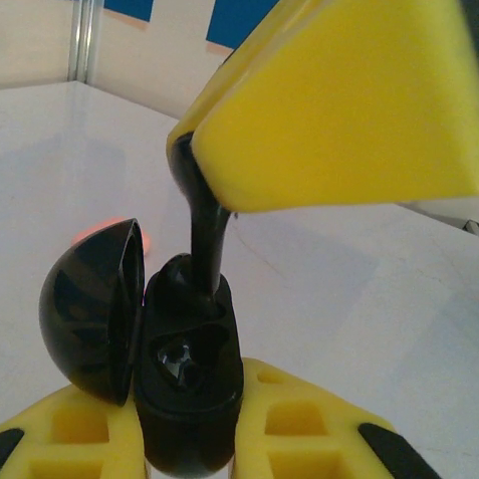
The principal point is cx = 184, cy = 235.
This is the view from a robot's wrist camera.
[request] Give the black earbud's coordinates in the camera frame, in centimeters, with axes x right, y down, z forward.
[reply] 0.4, 0.0, 7.4
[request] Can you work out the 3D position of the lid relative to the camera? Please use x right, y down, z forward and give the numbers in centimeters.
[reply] -1.6, 1.3, 6.4
